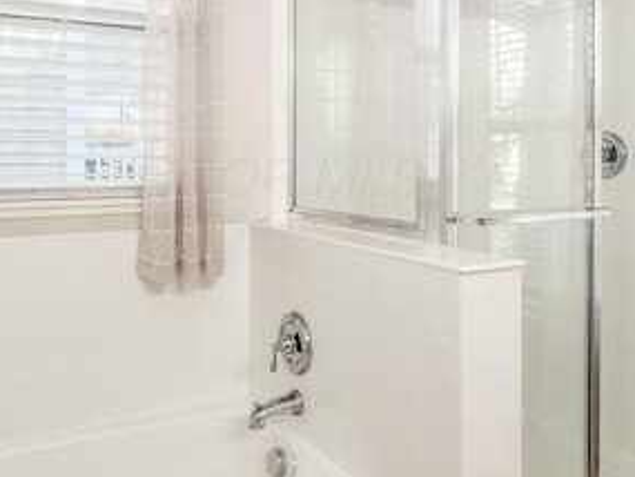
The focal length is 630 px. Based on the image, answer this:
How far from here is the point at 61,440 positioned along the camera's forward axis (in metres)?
1.76

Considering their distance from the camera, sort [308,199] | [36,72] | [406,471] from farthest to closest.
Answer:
1. [308,199]
2. [36,72]
3. [406,471]

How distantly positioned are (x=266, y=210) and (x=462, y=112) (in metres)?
0.78

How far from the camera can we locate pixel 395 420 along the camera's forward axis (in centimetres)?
143

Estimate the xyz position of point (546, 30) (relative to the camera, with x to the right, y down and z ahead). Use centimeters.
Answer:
(63, -58, 172)

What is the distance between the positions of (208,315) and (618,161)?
135 centimetres

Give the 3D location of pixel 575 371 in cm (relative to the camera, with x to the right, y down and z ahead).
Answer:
(73, 37, 188)

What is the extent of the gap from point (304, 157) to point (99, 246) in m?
0.71

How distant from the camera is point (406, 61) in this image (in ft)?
5.39

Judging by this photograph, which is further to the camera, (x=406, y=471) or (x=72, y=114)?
(x=72, y=114)

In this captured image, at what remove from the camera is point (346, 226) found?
1902 mm

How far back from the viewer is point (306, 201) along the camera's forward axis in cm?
207

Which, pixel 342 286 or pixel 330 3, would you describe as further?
pixel 330 3

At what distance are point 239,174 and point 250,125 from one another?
0.55 ft

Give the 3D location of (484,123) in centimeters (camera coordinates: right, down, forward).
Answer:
(43, -31, 164)

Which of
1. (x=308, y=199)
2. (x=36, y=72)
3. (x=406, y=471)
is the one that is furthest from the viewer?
(x=308, y=199)

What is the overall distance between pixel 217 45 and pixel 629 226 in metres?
1.36

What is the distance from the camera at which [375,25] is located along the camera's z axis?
1.77 metres

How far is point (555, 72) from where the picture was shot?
1743 mm

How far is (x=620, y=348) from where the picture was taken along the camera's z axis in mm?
1983

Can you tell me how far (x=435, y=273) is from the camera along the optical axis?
1274 mm

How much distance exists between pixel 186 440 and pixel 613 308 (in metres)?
1.32
